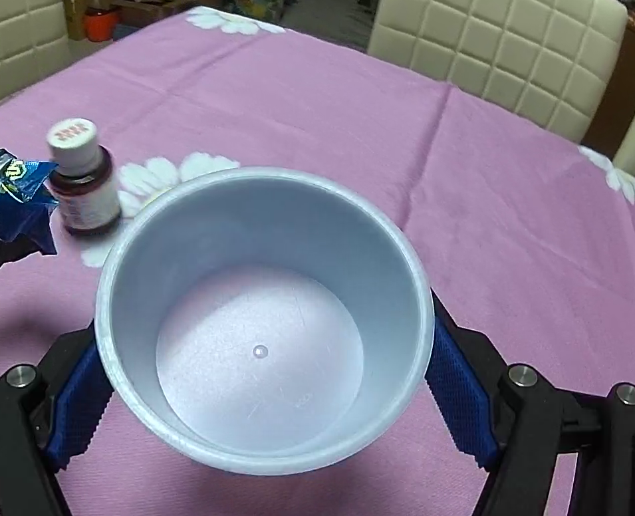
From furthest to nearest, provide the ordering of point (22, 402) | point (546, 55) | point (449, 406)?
point (546, 55)
point (449, 406)
point (22, 402)

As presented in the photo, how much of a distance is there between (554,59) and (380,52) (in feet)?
0.944

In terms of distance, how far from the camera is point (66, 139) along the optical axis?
19.2 centimetres

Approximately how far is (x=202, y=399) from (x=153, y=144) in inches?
9.90

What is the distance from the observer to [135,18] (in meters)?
1.841

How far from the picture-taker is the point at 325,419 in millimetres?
120

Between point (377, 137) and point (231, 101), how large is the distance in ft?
0.465

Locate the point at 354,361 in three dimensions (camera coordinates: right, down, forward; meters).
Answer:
(0.013, 0.035, 0.134)

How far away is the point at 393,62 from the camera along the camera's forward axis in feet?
1.948

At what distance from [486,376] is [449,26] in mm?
606

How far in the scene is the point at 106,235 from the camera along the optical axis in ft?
0.793

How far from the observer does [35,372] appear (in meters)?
0.071

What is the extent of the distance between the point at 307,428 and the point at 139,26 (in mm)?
2399

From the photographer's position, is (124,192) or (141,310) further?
(124,192)

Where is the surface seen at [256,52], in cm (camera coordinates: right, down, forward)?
(-6.8, -24.1, 43.7)

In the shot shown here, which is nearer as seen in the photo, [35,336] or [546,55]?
[35,336]

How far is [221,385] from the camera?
0.398 feet

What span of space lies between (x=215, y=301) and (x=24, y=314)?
0.148m

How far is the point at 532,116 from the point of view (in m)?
0.576

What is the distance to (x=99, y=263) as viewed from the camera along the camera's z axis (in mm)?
229

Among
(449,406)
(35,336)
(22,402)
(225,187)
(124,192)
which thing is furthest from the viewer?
(124,192)

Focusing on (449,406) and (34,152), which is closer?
(449,406)

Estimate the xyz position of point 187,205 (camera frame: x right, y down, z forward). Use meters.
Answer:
(-0.038, -0.015, 0.115)
